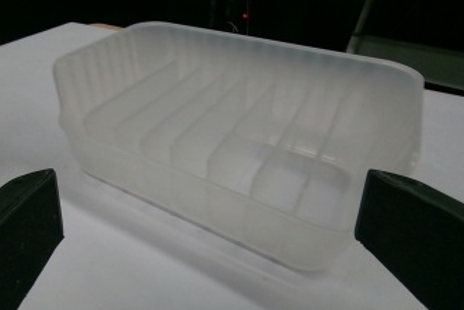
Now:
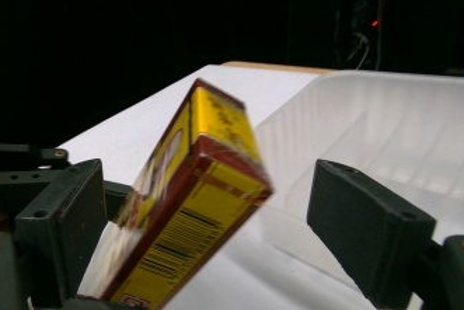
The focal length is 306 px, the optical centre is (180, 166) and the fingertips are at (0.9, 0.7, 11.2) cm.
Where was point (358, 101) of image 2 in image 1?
[170, 50]
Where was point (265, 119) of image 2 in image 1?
[74, 51]
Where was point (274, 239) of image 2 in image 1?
[86, 166]
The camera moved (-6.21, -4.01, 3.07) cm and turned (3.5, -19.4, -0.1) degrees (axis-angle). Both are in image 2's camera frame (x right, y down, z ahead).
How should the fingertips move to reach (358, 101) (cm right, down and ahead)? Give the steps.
Match in image 1: (170, 50)
Lens distortion: small
Without the rotation = (170, 50) rotated by (-3.5, 19.4, 0.1) degrees = (276, 66)
Parallax in x = 276 − 358 = -82 px
Pixels from centre = 276 − 180 = 96 px
Depth = (focal length × move right − pixels from centre × move ahead) ÷ parallax = (306 × (-6.21) − 96 × 3.07) ÷ (-82) = (-1900.26 − 294.72) ÷ (-82) = -2194.98 ÷ (-82) = 26.8 cm
Right of the camera = (x − centre x) × depth ÷ focal length = (358 − 180) × 26.8 ÷ 306 = 15.6 cm
Down from the camera = (y − centre y) × depth ÷ focal length = (101 − 166) × 26.8 ÷ 306 = -5.7 cm
From the fingertips = (right, down, depth) − fingertips = (15.6, -5.7, 26.8) − (0.9, 0.7, 11.2) = (14.7, -6.4, 15.6) cm
Is that point where the fingertips would close? no
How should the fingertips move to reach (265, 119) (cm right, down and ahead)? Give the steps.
Match in image 1: (74, 51)
Lens distortion: small
Without the rotation = (74, 51) rotated by (-3.5, 19.4, 0.1) degrees = (183, 78)
Parallax in x = 183 − 265 = -82 px
Pixels from centre = 183 − 180 = 3 px
Depth = (focal length × move right − pixels from centre × move ahead) ÷ parallax = (306 × (-6.21) − 3 × 3.07) ÷ (-82) = (-1900.26 − 9.21) ÷ (-82) = -1909.47 ÷ (-82) = 23.3 cm
Right of the camera = (x − centre x) × depth ÷ focal length = (265 − 180) × 23.3 ÷ 306 = 6.5 cm
Down from the camera = (y − centre y) × depth ÷ focal length = (119 − 166) × 23.3 ÷ 306 = -3.6 cm
From the fingertips = (right, down, depth) − fingertips = (6.5, -3.6, 23.3) − (0.9, 0.7, 11.2) = (5.6, -4.3, 12.1) cm
Is that point where the fingertips would close? no
